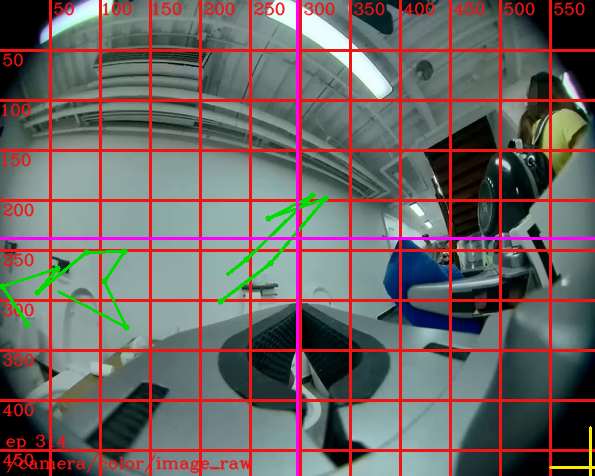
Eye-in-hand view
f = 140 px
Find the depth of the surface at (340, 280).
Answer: The surface at (340, 280) sits about 1.8 meters away.
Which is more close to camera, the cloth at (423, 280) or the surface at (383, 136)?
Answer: The cloth at (423, 280) is closer to the camera.
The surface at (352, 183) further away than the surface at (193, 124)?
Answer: yes
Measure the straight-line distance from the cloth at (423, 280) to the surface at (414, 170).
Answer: Roughly 3.5 meters in a straight line.
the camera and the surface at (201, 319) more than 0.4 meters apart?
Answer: yes
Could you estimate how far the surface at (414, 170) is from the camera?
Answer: Around 2.3 meters.
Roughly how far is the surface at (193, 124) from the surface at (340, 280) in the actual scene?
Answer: ~2.6 meters
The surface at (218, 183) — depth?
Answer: About 1.3 meters.
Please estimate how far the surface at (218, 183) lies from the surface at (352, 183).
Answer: It comes to 2.2 meters.
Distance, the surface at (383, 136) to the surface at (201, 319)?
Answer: Estimated: 3.1 meters.
